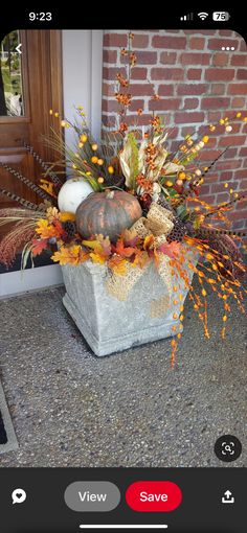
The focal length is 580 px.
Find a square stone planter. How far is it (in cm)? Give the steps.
Pixel: (115, 313)
Endpoints: (64, 296), (179, 322)
Size in pixels = √((179 − 64)² + (322 − 296)²) = 118 px
Physical size ≈ 53.5 cm
Depth = focal length × physical size / size in pixels = 580 × 53.5 / 118 = 263.0 cm
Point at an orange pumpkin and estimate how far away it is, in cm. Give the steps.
Pixel: (107, 213)
Endpoints: (76, 223), (139, 204)
Size in pixels = √((139 − 76)² + (223 − 204)²) = 66 px
Physical size ≈ 26.2 cm
Depth = focal length × physical size / size in pixels = 580 × 26.2 / 66 = 230.2 cm
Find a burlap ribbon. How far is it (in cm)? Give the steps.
Pixel: (134, 274)
Endpoints: (151, 315), (159, 205)
Size in pixels = √((159 − 151)² + (315 − 205)²) = 110 px
Physical size ≈ 44.6 cm
Depth = focal length × physical size / size in pixels = 580 × 44.6 / 110 = 235.2 cm
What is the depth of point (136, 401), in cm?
242.7
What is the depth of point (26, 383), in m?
2.51
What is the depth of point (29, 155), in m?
2.92
